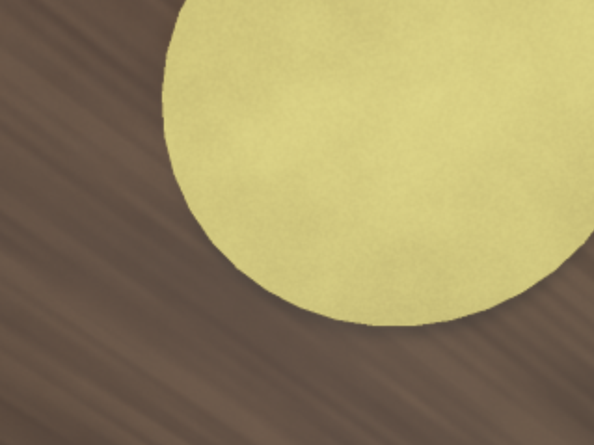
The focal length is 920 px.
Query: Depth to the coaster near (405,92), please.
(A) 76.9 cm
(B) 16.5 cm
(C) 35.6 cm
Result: (B)
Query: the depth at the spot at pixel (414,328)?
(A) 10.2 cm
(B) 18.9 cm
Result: (B)
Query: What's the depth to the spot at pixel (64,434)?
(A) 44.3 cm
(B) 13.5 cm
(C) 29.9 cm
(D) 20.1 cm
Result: (D)
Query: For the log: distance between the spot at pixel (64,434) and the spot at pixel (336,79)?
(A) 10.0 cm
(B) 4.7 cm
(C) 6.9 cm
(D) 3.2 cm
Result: (A)
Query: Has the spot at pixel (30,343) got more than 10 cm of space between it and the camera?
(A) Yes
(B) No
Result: (A)
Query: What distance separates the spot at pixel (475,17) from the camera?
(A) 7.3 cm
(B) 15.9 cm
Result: (B)
